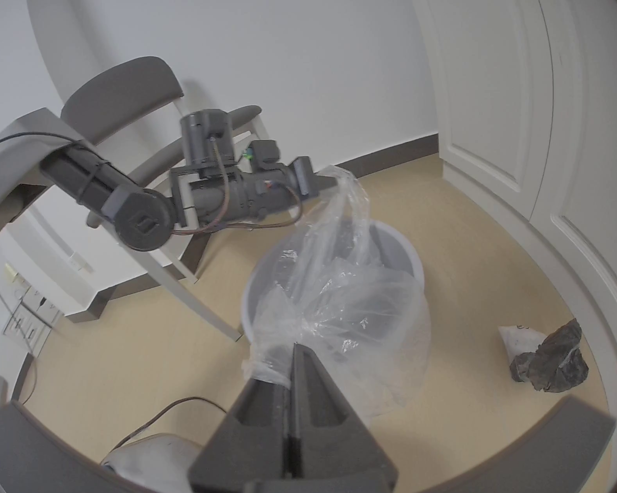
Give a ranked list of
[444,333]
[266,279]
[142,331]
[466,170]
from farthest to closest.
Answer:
[142,331], [466,170], [444,333], [266,279]

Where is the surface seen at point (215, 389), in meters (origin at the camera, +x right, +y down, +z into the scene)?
(-0.217, 0.352, 0.395)

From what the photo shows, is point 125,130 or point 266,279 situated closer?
point 266,279

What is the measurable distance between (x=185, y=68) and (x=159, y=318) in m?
0.96

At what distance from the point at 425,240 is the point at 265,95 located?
0.72 meters

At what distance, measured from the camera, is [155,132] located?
61.0 centimetres

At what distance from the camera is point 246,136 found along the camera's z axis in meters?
0.38

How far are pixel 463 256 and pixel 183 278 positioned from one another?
38.87 inches

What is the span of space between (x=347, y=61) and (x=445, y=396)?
3.178 feet

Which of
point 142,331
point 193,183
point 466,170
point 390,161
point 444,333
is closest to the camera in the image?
point 193,183

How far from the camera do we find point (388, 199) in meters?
0.70

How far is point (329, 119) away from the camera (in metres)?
0.70

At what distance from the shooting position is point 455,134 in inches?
19.42

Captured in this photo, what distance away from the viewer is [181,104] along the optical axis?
0.50m

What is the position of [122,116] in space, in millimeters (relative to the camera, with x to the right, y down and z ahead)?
(-539, -387, 375)

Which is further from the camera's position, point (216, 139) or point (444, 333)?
point (444, 333)

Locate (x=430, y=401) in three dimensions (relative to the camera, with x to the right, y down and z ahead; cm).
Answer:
(21.8, 26.7, 27.1)

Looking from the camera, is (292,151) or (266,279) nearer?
(266,279)

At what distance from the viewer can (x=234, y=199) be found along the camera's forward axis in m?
0.20

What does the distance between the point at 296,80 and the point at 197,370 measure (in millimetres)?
983

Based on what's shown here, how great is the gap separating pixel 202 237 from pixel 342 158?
740mm

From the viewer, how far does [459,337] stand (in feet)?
1.08

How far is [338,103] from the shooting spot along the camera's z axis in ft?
2.18
